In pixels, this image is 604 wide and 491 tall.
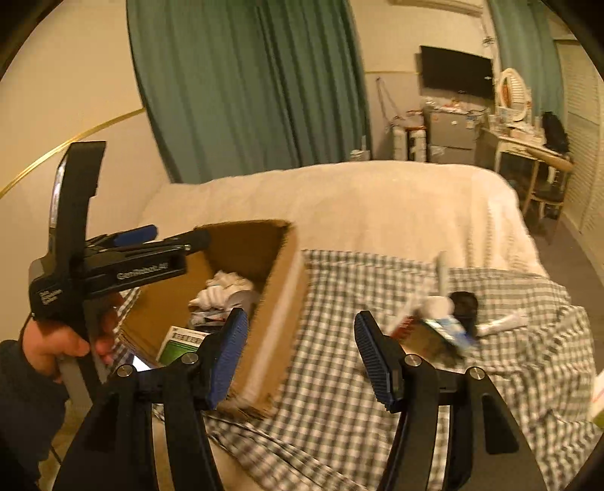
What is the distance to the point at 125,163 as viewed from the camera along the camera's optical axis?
741 millimetres

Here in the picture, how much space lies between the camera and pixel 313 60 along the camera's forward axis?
1684 millimetres

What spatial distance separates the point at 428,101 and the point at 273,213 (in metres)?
1.997

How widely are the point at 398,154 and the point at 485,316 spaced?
1687 mm

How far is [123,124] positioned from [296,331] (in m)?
1.104

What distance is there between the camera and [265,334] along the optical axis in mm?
245

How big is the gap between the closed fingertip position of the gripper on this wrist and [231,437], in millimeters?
231

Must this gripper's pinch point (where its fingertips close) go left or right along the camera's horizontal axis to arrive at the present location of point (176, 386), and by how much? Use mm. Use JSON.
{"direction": "left", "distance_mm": 46}

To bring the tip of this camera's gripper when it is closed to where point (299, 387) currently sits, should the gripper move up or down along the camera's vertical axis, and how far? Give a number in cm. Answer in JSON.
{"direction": "down", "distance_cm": 15.6}

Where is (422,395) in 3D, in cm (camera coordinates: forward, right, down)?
(6.2, 4.2, 5.0)

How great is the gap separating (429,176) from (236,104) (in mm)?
1553

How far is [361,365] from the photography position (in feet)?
1.005

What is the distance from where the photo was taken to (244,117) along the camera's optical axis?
1.590m

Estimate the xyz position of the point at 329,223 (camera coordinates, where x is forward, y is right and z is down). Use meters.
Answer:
(0.524, 0.062, -0.067)

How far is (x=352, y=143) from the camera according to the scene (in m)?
2.140

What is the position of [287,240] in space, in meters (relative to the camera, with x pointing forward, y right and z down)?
(0.326, -0.021, -0.016)

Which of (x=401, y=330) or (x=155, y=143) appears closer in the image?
(x=401, y=330)

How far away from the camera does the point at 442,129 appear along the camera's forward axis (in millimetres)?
1406

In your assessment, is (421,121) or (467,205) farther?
(421,121)

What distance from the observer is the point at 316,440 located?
9.08 inches

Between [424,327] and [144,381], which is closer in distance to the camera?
[144,381]

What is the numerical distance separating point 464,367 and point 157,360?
47.5cm

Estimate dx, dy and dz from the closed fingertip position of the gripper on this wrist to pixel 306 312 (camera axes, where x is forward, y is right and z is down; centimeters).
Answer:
(26.6, 0.7, 6.8)

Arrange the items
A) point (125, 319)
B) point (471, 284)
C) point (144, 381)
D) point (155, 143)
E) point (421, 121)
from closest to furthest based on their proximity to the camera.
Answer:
point (144, 381) → point (125, 319) → point (471, 284) → point (155, 143) → point (421, 121)

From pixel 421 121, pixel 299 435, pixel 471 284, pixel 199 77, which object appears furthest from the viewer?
pixel 421 121

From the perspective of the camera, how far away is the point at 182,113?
1.038 meters

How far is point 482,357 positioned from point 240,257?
1.544 ft
